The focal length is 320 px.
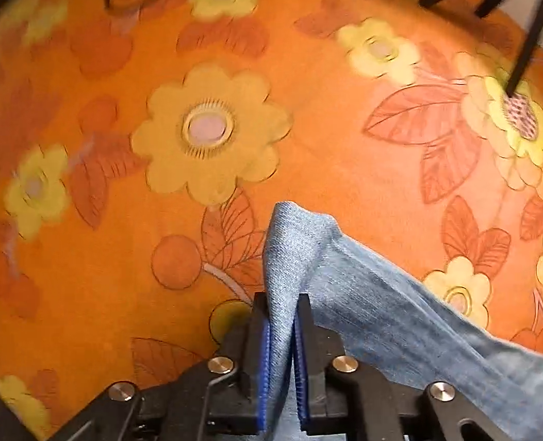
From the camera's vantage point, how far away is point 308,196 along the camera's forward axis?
20.7cm

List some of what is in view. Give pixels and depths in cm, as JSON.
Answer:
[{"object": "pants", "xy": [383, 309], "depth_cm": 16.6}, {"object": "counter", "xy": [120, 258], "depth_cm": 19.6}]

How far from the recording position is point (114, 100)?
220 millimetres

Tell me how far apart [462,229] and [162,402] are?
0.741 feet

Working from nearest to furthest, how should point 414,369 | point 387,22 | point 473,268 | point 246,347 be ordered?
point 246,347 < point 414,369 < point 473,268 < point 387,22

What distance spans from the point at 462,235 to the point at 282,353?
178 millimetres

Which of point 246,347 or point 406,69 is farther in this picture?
point 406,69

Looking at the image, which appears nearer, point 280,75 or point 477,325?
point 477,325

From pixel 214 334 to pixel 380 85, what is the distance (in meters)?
0.219

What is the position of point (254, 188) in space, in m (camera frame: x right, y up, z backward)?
(-0.011, 0.021, -0.207)

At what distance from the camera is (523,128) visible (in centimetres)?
23.3

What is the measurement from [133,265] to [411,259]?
0.187m

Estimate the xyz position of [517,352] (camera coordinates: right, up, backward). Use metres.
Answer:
(0.190, -0.102, -0.177)

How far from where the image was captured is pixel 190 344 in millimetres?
186

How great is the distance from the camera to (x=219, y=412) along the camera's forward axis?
6.2cm

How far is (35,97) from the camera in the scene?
0.223 m

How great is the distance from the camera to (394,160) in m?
0.215

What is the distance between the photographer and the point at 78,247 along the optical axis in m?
0.196
